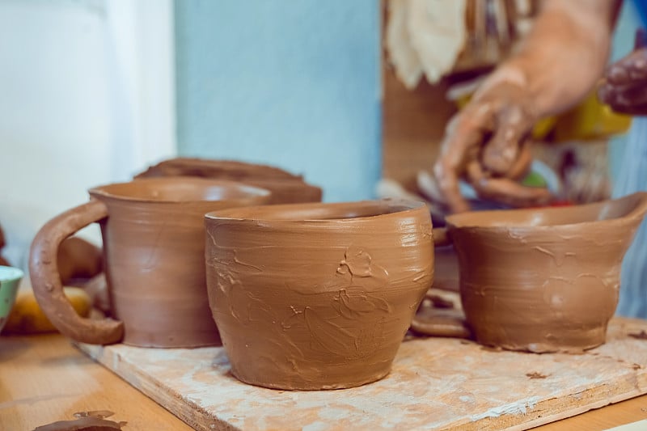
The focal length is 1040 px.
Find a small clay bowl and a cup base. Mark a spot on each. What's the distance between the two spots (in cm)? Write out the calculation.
Small clay bowl: at (316, 288), depth ≈ 52.1 cm
Cup base: at (306, 384), depth ≈ 54.0 cm
Offset in the image plane ≈ 5.2 cm
Depth offset = 54.0 - 52.1 = 1.9 cm
Total distance = sqrt(offset in the image plane^2 + depth offset^2) = sqrt(5.2^2 + 1.9^2) = 5.5 cm
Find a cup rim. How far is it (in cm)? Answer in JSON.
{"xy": [315, 206], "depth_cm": 60.5}
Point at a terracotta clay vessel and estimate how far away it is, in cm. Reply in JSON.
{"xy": [142, 261], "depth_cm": 61.3}
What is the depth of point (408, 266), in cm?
53.8
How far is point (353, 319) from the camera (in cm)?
53.0
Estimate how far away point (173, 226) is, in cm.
60.5
